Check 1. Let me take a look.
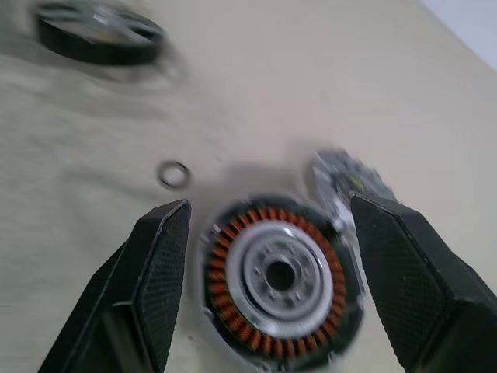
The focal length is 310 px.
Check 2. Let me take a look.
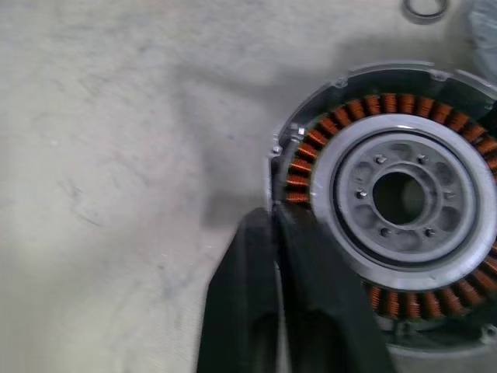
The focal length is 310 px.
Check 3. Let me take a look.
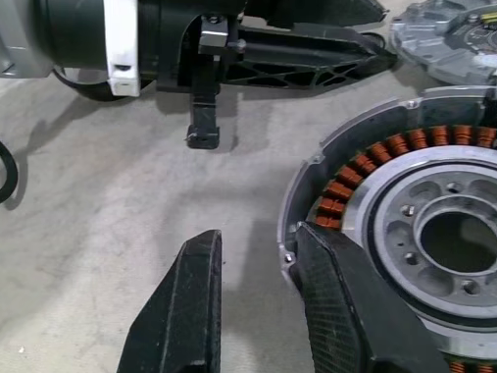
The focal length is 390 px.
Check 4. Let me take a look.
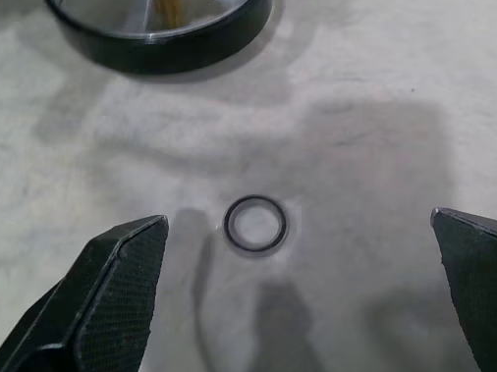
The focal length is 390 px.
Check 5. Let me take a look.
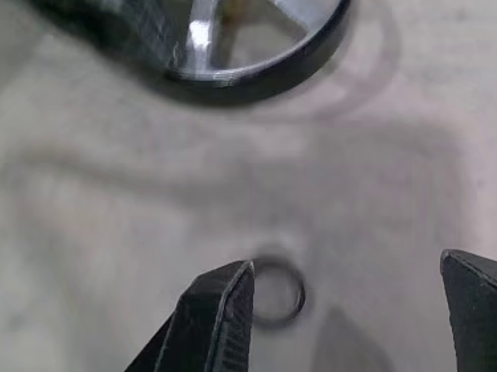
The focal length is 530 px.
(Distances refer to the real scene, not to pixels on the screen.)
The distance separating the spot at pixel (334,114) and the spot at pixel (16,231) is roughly ninety-seven millimetres.
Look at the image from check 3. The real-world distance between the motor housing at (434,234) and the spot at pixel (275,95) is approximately ninety-five millimetres.
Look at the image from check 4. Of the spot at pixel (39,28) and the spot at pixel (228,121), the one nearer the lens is the spot at pixel (228,121).
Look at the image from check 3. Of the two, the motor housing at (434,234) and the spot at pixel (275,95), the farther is the spot at pixel (275,95).
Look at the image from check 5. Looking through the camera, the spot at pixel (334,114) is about one hundred sixty-five millimetres away.
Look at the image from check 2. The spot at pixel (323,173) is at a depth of one hundred millimetres.
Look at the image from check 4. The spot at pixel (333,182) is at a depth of one hundred twenty-one millimetres.
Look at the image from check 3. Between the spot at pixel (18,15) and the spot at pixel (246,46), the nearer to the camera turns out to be the spot at pixel (18,15).
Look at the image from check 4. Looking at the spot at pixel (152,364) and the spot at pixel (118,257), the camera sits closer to the spot at pixel (118,257).
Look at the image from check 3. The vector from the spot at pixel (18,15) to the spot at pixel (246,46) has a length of seventy-five millimetres.
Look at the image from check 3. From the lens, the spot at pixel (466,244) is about one hundred millimetres away.
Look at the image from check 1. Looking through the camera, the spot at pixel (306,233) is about one hundred sixty-four millimetres away.
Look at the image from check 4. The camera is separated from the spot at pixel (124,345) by seventy-two millimetres.
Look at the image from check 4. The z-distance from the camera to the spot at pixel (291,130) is one hundred thirty-one millimetres.
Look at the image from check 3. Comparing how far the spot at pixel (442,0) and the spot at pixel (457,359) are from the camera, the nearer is the spot at pixel (457,359).
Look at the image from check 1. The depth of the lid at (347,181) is two hundred three millimetres.
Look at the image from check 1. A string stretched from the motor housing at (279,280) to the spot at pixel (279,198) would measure forty-eight millimetres.
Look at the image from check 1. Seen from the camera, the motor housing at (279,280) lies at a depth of one hundred forty-five millimetres.
